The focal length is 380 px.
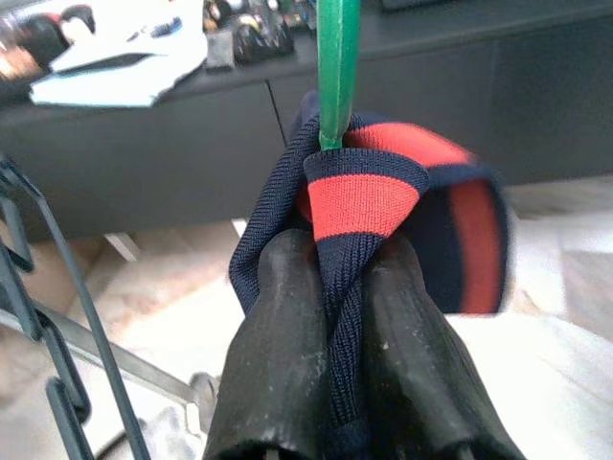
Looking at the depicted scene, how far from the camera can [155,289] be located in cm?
110.4

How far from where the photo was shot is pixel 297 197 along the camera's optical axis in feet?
0.298

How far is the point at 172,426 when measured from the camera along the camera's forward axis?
816 mm

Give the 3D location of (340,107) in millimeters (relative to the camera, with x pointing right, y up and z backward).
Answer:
(6, 22, -69)

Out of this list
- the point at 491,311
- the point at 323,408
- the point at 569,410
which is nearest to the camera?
the point at 323,408

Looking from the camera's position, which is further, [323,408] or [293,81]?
[293,81]

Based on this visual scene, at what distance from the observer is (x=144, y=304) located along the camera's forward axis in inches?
42.43

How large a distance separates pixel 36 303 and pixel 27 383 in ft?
2.912

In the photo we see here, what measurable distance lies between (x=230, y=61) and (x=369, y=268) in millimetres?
671

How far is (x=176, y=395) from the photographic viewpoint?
0.493m

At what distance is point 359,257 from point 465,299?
0.049m

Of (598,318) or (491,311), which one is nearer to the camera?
(491,311)

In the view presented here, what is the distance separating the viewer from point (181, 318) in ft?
3.332

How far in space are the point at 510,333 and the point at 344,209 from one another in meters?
0.875

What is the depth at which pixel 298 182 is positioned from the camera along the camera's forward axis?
8.8 cm

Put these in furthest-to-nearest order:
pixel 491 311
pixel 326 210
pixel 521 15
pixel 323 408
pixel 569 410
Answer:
pixel 569 410 → pixel 521 15 → pixel 491 311 → pixel 326 210 → pixel 323 408

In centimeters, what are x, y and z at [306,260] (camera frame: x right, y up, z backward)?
(0.0, -0.6, -7.5)

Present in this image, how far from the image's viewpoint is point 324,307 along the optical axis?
0.224 ft

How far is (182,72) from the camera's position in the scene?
67.3 centimetres

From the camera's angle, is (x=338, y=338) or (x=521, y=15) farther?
(x=521, y=15)

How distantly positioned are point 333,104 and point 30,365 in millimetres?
1268

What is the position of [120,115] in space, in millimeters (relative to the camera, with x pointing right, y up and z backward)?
(-342, 209, -696)
